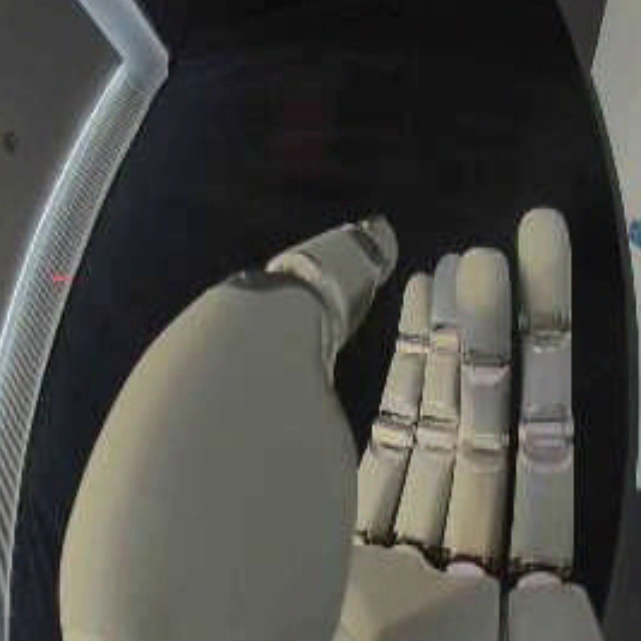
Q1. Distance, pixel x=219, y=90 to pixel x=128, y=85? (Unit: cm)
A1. 67.7 cm.

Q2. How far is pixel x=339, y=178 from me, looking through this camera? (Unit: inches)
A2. 30.0 in.

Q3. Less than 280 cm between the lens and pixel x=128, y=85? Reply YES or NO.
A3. YES.

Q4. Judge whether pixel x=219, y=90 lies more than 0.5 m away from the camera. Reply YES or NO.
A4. YES.

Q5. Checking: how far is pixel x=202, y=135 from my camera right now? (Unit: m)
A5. 1.072 m.

